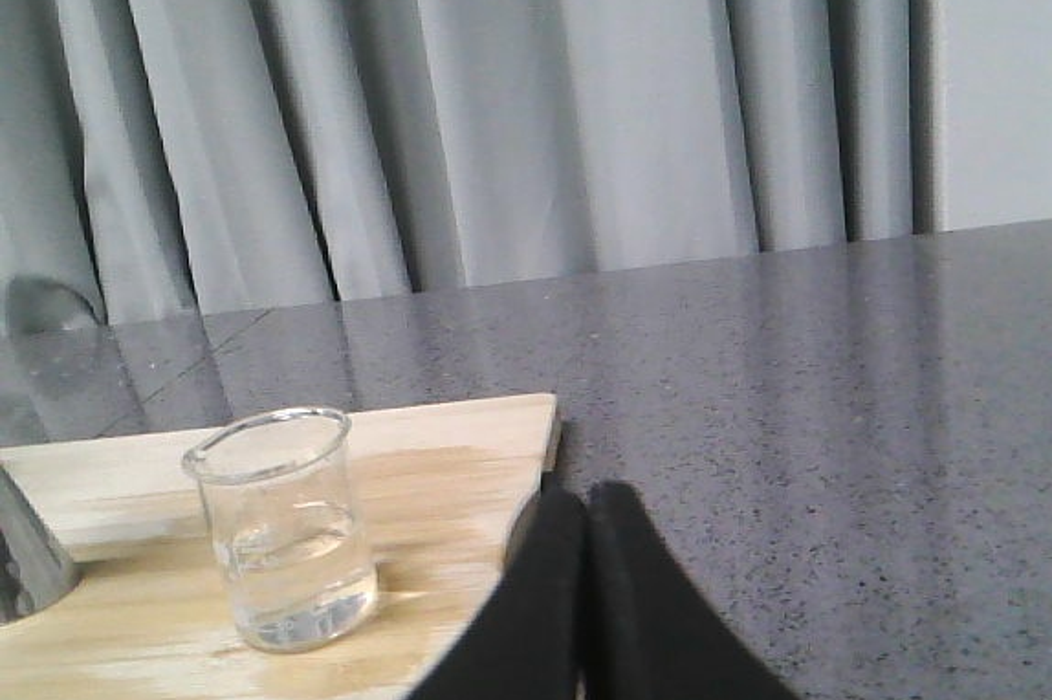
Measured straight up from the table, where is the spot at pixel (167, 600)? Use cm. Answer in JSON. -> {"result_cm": 1.6}
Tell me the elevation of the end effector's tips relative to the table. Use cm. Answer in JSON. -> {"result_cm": 11.5}
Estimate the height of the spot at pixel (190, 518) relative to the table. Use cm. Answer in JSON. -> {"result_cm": 1.6}
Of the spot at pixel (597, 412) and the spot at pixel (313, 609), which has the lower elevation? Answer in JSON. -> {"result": "spot at pixel (597, 412)"}
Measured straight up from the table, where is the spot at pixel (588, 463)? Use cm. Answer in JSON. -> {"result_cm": 0.0}
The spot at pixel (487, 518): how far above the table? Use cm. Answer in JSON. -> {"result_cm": 1.7}
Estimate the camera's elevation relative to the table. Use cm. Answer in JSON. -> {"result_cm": 17.8}
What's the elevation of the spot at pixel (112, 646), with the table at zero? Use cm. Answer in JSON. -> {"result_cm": 1.6}
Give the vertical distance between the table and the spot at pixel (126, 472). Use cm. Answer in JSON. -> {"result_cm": 1.8}
